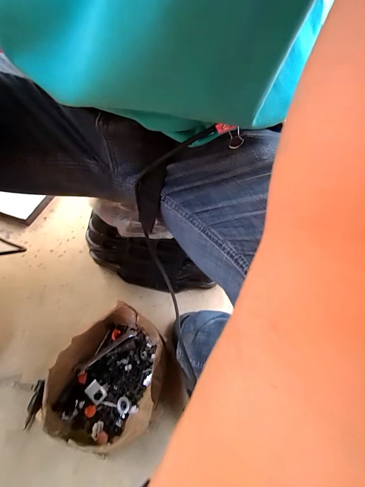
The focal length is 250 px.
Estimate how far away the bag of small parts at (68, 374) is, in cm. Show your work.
Edges: (117, 303), (116, 449)
True span ≈ 26.1 cm
Span in pixels = √((117 − 116)² + (449 − 303)²) = 146 px
Depth = focal length × true span / span in pixels = 250 × 26.1 / 146 = 44.7 cm
